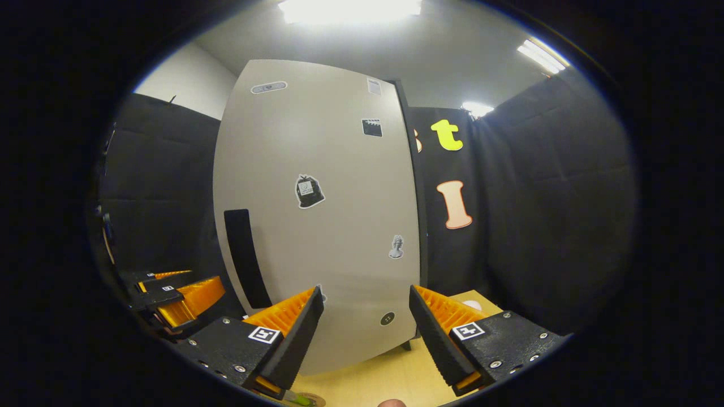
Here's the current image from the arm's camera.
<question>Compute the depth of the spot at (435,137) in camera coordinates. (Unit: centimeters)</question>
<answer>approx. 101.4 centimeters</answer>
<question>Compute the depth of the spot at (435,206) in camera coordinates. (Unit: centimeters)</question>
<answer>approx. 92.8 centimeters</answer>
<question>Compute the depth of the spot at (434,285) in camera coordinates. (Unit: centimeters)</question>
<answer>approx. 83.8 centimeters</answer>
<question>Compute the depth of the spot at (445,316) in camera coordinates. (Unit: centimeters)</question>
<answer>approx. 8.5 centimeters</answer>
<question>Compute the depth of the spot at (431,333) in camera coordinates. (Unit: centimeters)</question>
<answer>approx. 7.7 centimeters</answer>
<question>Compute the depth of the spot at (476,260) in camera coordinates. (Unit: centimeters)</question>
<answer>approx. 86.0 centimeters</answer>
